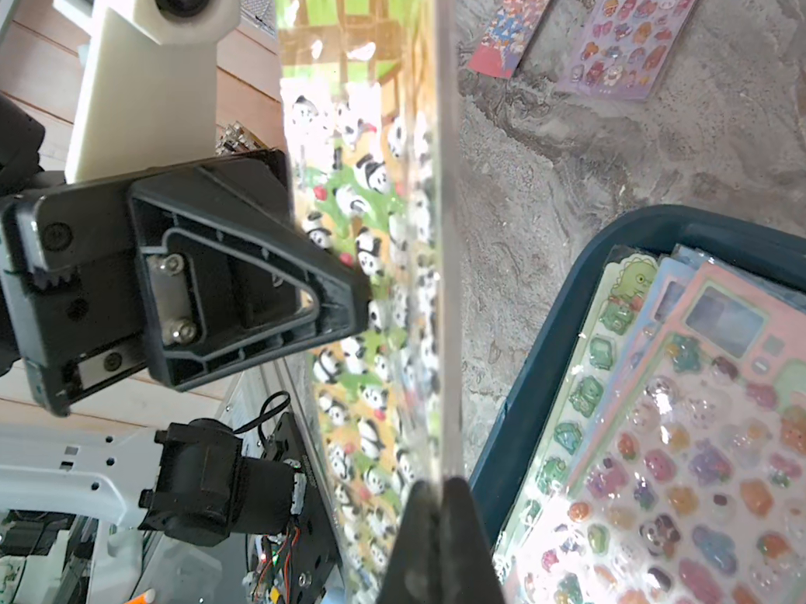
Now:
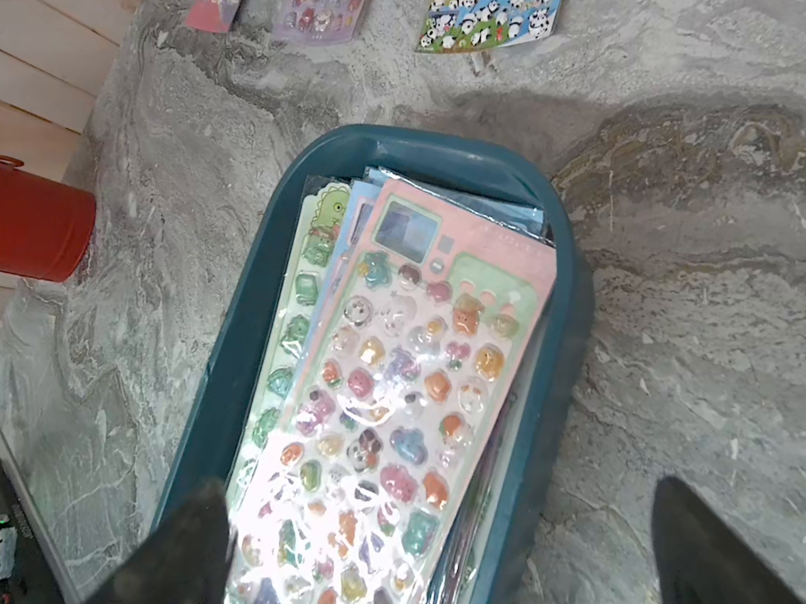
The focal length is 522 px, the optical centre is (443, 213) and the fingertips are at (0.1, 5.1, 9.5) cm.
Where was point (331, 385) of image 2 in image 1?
[627, 457]
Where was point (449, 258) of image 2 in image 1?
[777, 361]
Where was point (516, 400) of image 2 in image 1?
out of view
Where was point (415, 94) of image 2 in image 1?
[722, 163]
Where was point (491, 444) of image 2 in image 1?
out of view
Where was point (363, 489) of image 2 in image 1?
[655, 574]
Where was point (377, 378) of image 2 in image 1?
[680, 466]
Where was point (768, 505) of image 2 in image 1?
out of view
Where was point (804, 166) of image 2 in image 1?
out of view
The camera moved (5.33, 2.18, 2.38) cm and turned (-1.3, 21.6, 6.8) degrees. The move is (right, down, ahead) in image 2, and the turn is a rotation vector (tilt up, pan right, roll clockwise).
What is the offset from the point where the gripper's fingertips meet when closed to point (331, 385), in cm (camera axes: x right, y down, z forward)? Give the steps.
Match in image 1: (627, 457)
Lens distortion: small
Without the rotation = (627, 457) rotated by (1.3, -21.6, -6.8) degrees = (447, 417)
Shift in x = 447 − 331 = 116 px
Pixels from centre = 447 − 443 = 4 px
Depth = (focal length × move right − pixels from centre × move ahead) / shift = (522 × 5.33 − 4 × 2.38) / 116 = (2782.26 − 9.52) / 116 = 2772.74 / 116 = 23.9 cm
Right of the camera ≈ -5.1 cm
Down from the camera ≈ 7.3 cm
Offset = (right, down, depth) − fingertips = (-5.1, 7.3, 23.9) − (0.1, 5.1, 9.5) = (-5.2, 2.2, 14.4) cm
Between the fingers? no
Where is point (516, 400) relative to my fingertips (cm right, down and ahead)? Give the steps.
Match in image 1: out of view, so can't triangulate
Depth ≈ 20.4 cm
Right of the camera ≈ 2.9 cm
Down from the camera ≈ 6.8 cm
Offset = (right, down, depth) − fingertips = (2.9, 6.8, 20.4) − (0.1, 5.1, 9.5) = (2.8, 1.7, 10.9) cm
Between the fingers? no
